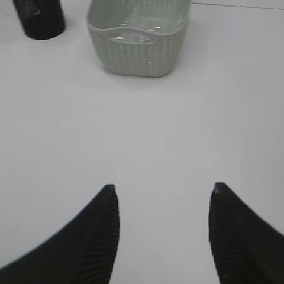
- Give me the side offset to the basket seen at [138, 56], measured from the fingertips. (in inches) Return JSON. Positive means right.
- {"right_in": -1.2}
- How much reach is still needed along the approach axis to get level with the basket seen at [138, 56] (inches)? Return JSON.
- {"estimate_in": 13.8}
